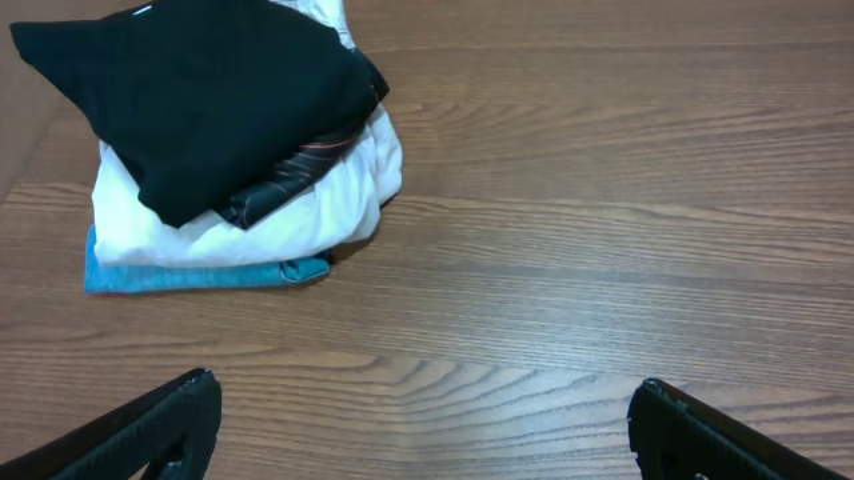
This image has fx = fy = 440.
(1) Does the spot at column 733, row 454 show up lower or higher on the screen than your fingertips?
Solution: In the photo, the spot at column 733, row 454 appears lower than the fingertips.
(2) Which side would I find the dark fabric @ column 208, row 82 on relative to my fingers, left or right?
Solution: I'm going with left.
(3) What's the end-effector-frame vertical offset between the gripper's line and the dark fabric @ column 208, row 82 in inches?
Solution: Just 1.4 inches up.
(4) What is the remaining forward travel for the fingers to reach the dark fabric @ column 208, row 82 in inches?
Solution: 11.7 inches.
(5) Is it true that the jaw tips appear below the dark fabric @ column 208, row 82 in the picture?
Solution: Yes.
